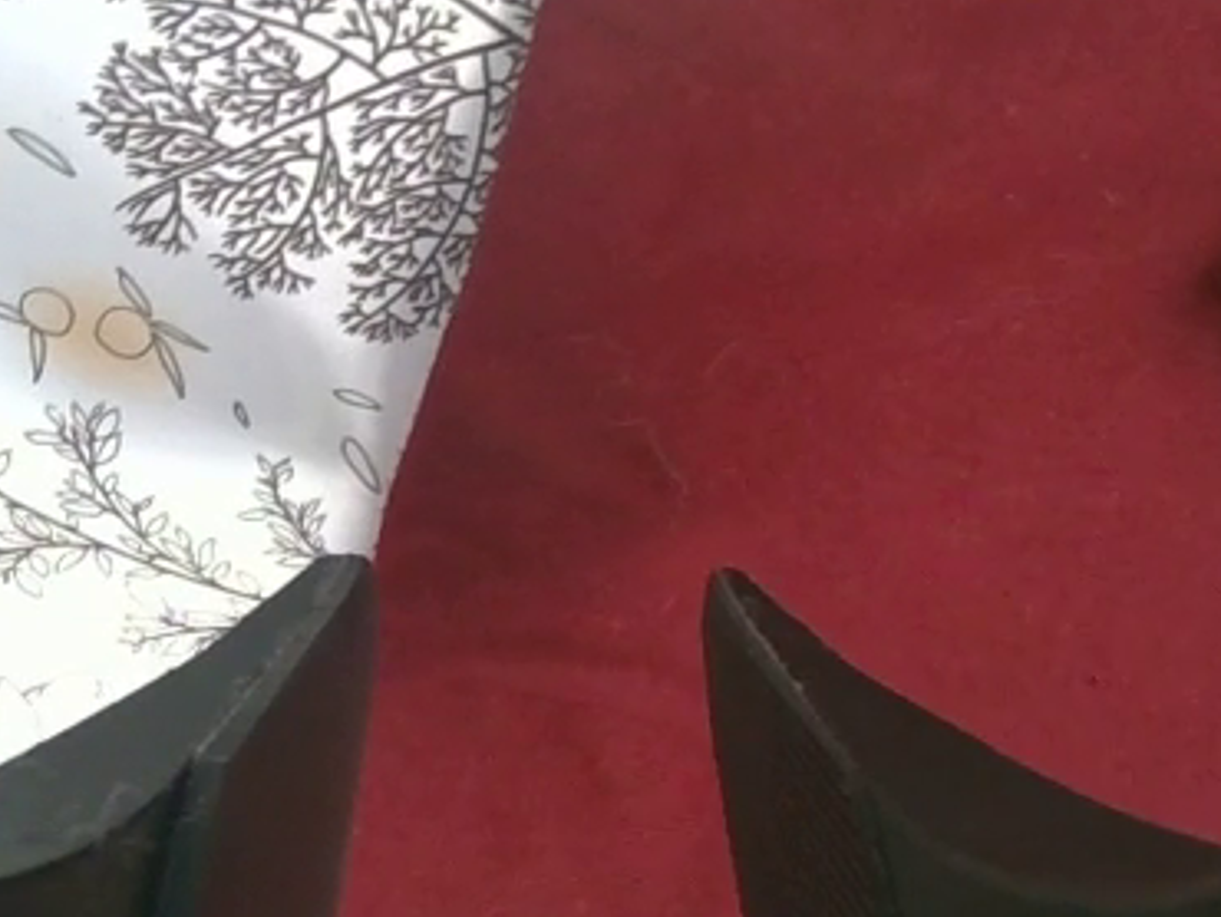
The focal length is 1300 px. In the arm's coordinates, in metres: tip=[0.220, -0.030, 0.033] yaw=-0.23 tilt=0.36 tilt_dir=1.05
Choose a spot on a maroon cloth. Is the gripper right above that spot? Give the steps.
Maroon cloth: pixel (1001, 258)
Spot straight below the gripper: (511, 491)
Gap right in the image ~ 0.058 m
Gap up in the image ~ 0.031 m
Image right, in the arm's axes = (cos(yaw), sin(yaw)) = (cos(-0.23), sin(-0.23)) = (0.974, -0.228)
Image up, in the arm's axes = (-sin(yaw), cos(yaw)) = (0.228, 0.974)
Move = gap right * image right + gap up * image up = 0.058 * (0.974, -0.228) + 0.031 * (0.228, 0.974) = (0.064, 0.017) m
Goal = tip + move = (0.220, -0.030) + (0.064, 0.017) = (0.284, -0.013) m
Distance to move = sqrt(0.064**2 + 0.017**2) = 0.066 m
Lined up (within 0.02 m)? 0.066 >= 0.02, so no
